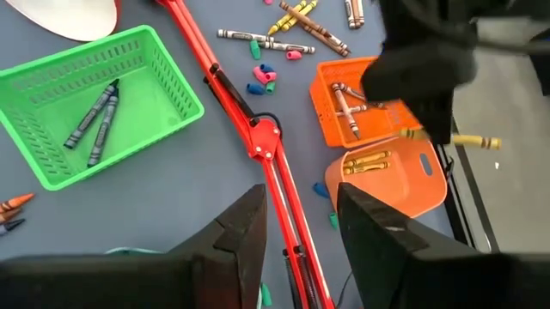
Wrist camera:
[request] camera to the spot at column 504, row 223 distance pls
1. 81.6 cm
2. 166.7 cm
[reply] 2
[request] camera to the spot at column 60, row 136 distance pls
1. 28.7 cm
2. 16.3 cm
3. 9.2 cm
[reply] 1
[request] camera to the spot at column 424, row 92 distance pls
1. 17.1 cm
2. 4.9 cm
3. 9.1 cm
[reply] 1
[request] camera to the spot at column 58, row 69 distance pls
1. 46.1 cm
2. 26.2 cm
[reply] 2
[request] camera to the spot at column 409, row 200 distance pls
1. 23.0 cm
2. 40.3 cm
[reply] 2
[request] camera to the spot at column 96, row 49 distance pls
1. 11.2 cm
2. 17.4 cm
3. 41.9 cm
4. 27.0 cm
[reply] 4
